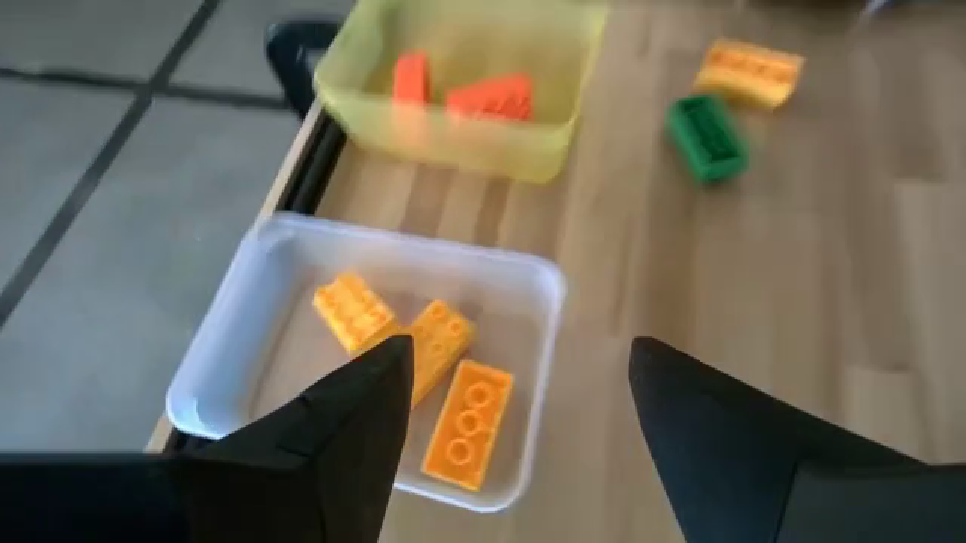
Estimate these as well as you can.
In a mirrored copy of the camera image, which side of the yellow studded plastic brick at <468, 424> would the green block at <710, 142> appear on: right or left?
Answer: left
In a left-right flipped copy of this picture, which side would the orange-red studded block at <498, 97> be on relative to the green block at <710, 142>, left or right?
Answer: right
A scanner reads this picture one horizontal line at a time, beginning with the top line. Which of the yellow studded plastic brick at <468, 424> or the green block at <710, 142> does it reach first?
Answer: the green block
